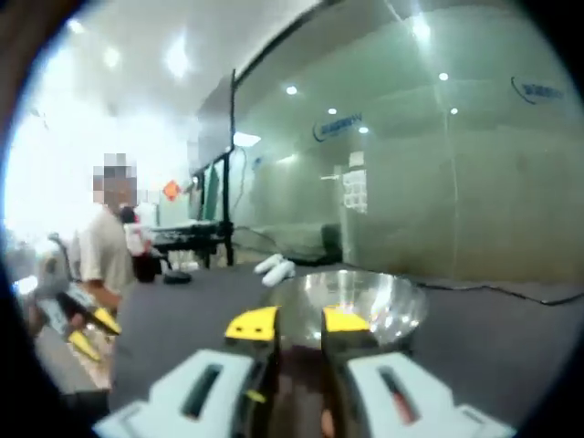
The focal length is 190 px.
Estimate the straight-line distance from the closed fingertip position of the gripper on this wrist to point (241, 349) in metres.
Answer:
0.076

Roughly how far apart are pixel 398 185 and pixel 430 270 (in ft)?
0.903

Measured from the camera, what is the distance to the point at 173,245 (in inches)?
58.49

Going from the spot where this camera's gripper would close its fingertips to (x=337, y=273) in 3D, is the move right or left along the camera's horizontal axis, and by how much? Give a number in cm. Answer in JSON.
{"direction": "right", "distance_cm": 4.9}

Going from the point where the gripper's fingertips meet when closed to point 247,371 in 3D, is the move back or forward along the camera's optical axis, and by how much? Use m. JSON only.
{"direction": "back", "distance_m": 0.081}

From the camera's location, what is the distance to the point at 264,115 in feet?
3.559

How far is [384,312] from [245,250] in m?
1.243

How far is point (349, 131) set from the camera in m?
0.645

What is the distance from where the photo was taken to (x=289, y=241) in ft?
3.167

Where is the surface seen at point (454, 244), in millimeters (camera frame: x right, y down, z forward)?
(421, 62, 393)

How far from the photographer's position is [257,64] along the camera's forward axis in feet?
3.776

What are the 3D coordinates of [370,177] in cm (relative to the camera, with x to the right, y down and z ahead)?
(23.7, -14.6, 59.9)

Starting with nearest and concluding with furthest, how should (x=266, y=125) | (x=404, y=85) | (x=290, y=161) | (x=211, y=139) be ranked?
(x=404, y=85), (x=211, y=139), (x=290, y=161), (x=266, y=125)

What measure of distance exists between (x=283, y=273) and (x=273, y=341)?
46.9cm

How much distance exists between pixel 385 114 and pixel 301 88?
51.7 cm

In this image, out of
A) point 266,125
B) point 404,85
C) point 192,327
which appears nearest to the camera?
point 192,327

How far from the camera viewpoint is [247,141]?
49.71 inches

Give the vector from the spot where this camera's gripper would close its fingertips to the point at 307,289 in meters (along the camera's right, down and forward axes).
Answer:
(0.001, 0.048, 0.150)

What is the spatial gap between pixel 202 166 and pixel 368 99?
80.3 cm

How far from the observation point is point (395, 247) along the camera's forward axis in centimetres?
55.0

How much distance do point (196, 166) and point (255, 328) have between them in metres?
1.061

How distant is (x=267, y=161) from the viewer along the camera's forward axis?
1.069 m

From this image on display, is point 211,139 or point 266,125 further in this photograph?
point 266,125

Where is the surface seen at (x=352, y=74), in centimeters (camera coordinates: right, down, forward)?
(21.2, -59.0, 58.3)

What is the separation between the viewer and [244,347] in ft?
0.199

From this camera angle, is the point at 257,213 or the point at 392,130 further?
the point at 257,213

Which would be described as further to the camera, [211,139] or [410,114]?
[211,139]
